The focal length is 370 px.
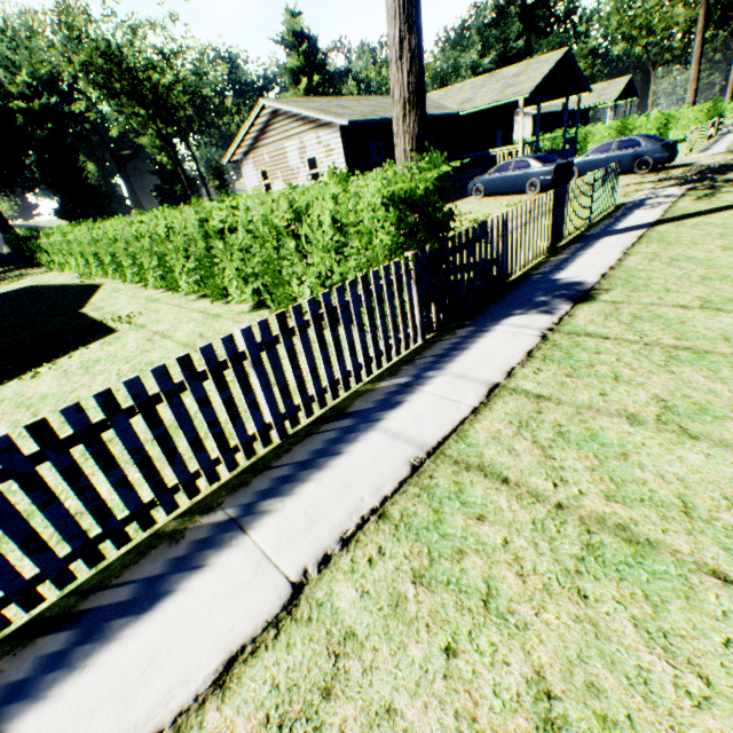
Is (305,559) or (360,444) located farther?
(360,444)

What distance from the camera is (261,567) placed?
2494 millimetres

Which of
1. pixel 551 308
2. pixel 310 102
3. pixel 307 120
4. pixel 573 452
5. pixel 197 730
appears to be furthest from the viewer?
pixel 310 102

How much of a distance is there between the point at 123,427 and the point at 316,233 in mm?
3941

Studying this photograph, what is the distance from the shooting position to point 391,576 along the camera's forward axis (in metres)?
2.28

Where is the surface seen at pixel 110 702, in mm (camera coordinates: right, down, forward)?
(-1361, 1788, 1949)

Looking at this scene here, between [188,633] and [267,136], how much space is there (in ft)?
84.6

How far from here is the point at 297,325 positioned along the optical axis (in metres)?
3.64

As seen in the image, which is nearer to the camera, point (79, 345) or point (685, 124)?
point (79, 345)

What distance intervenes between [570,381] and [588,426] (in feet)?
2.36

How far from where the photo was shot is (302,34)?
177ft

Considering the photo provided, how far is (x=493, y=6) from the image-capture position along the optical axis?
56969 mm

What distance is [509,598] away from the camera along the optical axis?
2.05 metres

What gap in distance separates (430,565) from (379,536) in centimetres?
40

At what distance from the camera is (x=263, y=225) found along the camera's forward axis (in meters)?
6.12

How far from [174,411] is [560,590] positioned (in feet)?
9.56

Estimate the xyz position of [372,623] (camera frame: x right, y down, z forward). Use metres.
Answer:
(0.04, 1.45, 2.06)

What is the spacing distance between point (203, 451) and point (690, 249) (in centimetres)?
847

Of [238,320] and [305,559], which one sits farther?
[238,320]

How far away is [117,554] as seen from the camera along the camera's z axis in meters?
2.92

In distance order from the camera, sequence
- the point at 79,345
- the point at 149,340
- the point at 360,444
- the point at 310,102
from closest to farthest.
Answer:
the point at 360,444 < the point at 149,340 < the point at 79,345 < the point at 310,102

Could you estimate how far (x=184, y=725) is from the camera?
1.80 meters

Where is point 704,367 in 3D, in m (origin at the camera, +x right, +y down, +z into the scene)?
(3.28, 0.01, 3.56)
